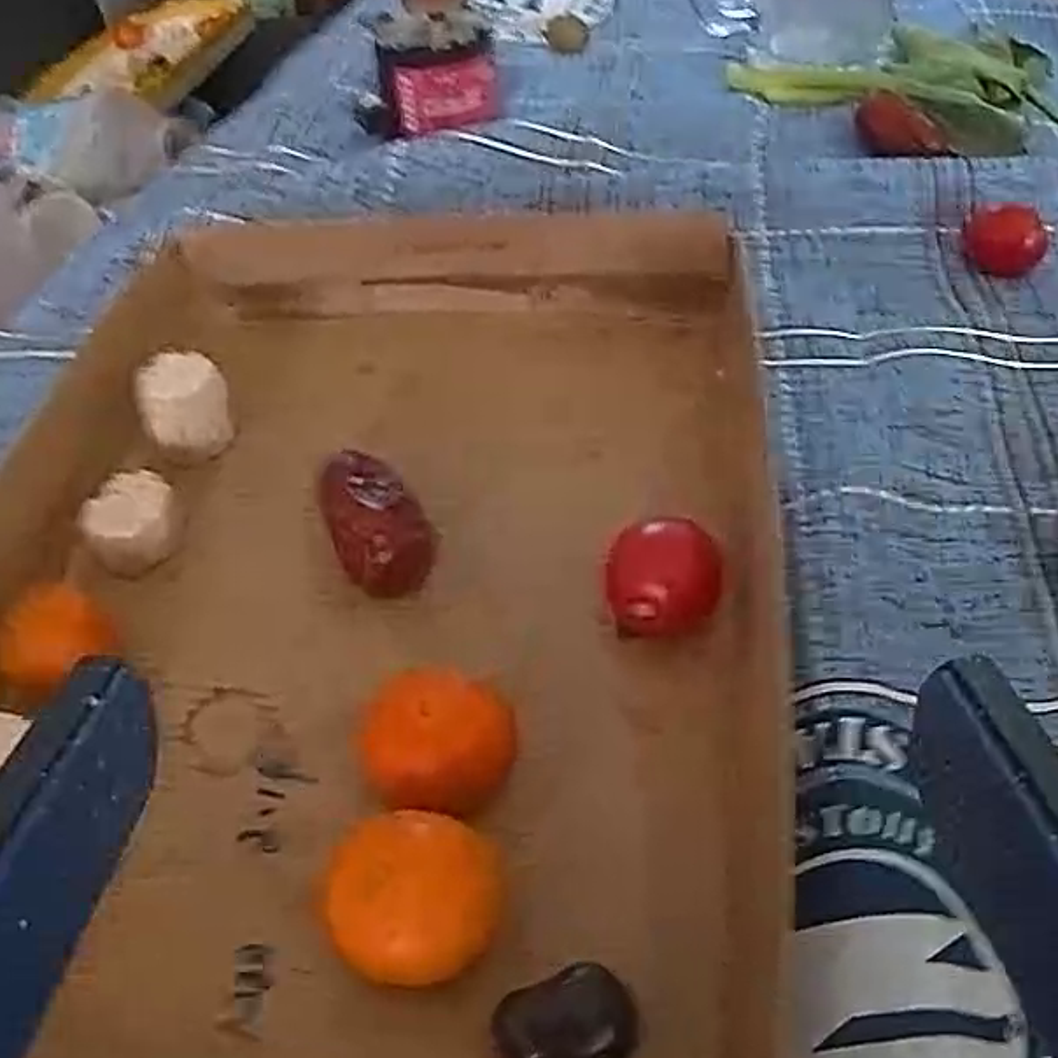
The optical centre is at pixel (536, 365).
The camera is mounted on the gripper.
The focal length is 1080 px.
Operator: Using a camera-centered coordinate system with x right, y down, z forward, where is the dark red date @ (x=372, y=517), in cm?
Robot: -4.2, 3.7, 26.8
